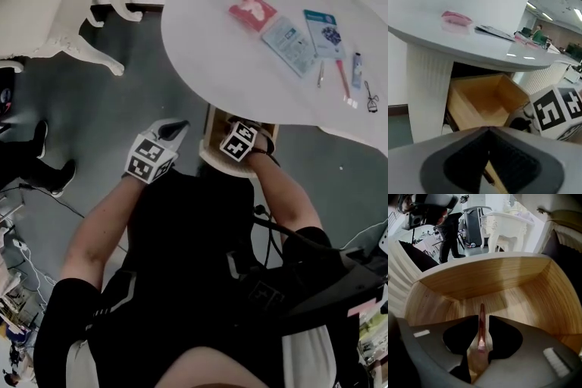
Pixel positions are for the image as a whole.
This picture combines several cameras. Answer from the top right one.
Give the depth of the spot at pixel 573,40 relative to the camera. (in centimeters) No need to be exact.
413 centimeters.
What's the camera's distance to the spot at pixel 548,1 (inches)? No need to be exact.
124 inches.
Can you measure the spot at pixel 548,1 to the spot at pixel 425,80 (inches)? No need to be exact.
205 inches.
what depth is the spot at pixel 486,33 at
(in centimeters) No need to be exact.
31 centimeters.
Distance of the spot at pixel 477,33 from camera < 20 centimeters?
No.
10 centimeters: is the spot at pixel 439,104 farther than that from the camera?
Yes.
